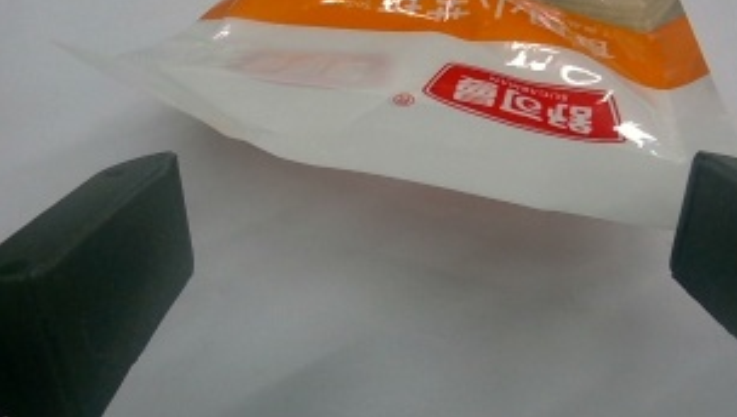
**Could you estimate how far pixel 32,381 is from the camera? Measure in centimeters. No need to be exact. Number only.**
6

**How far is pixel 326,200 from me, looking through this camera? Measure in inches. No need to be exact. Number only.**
6

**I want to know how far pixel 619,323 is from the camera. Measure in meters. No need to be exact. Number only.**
0.13

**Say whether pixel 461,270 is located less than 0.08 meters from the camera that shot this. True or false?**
false

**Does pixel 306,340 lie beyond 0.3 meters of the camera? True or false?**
false

